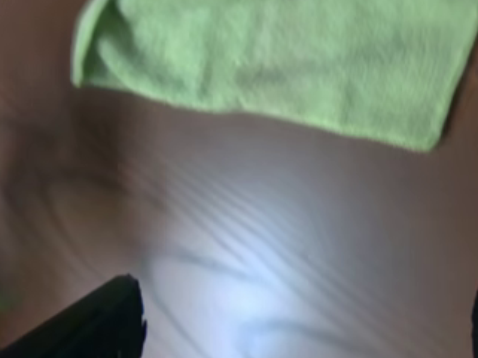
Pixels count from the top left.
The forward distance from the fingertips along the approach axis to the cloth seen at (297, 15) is 0.25 m.
